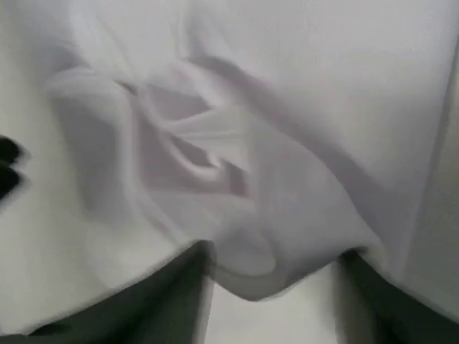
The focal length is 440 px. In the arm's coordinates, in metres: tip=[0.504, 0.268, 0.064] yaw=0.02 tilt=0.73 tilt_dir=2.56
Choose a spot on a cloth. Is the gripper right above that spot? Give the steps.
Cloth: at (268, 261)
Where the gripper would land: (290, 236)
Offset right in the picture: about -0.007 m
Offset up in the picture: about -0.013 m
Picture right, in the arm's axes = (cos(yaw), sin(yaw)) = (cos(0.02), sin(0.02)) = (1.000, 0.020)
Picture up, in the arm's axes = (-sin(yaw), cos(yaw)) = (-0.020, 1.000)
Move = offset right * picture right + offset up * picture up = -0.007 * (1.000, 0.020) + (-0.013) * (-0.020, 1.000) = (-0.007, -0.013) m
Goal = tip + move = (0.504, 0.268) + (-0.007, -0.013) = (0.497, 0.255) m
Length of the move = sqrt((-0.007)^2 + (-0.013)^2) = 0.015 m
Lined up (within 0.02 m)? 0.015 < 0.02, so yes
